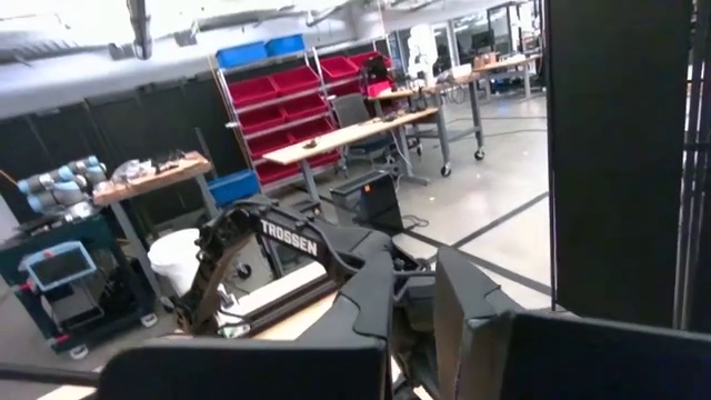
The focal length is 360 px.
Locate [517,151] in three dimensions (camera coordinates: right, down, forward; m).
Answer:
(1.821, -0.572, 4.069)

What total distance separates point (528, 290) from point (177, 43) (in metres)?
4.637

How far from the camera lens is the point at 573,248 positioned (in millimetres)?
1548

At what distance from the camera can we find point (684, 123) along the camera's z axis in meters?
0.993

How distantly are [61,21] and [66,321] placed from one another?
3054 millimetres

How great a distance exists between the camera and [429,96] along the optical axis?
3823 mm

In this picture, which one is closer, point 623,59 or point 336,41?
point 623,59

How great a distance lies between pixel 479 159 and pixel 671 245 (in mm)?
3097

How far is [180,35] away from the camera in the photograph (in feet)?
14.241

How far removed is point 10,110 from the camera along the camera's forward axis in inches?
145.30

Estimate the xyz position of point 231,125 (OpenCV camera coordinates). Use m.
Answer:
(-1.438, -0.885, 4.121)

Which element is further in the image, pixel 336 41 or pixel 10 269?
pixel 336 41

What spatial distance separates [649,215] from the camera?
1.185 m

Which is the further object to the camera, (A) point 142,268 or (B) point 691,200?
(A) point 142,268

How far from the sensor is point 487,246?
244.8 centimetres

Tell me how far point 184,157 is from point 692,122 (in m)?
2.962

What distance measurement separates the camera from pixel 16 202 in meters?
3.592

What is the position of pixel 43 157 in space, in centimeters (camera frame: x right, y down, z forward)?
(-311.4, -44.6, 354.0)

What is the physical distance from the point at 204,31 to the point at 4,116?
2.258 m

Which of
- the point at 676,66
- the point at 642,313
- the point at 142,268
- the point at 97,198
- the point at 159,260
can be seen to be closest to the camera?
the point at 676,66

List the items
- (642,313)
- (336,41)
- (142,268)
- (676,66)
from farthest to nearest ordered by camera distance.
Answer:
(336,41) → (142,268) → (642,313) → (676,66)

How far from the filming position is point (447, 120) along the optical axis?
516.6 cm

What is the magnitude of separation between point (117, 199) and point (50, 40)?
2793mm
